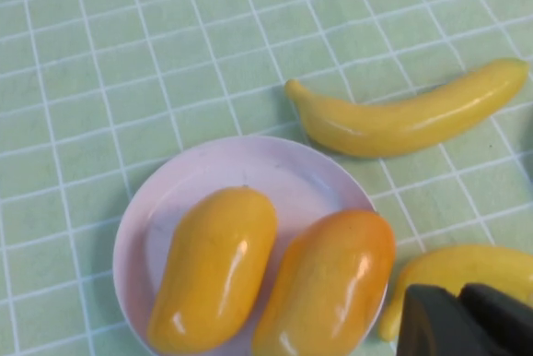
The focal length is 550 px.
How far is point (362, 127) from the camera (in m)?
0.405
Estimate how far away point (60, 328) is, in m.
0.386
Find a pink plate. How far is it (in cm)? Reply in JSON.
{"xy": [307, 186], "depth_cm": 42.2}
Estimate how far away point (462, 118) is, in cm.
40.9
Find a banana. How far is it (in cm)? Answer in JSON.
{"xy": [404, 126], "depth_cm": 40.2}
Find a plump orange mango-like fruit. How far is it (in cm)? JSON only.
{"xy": [337, 265], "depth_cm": 33.3}
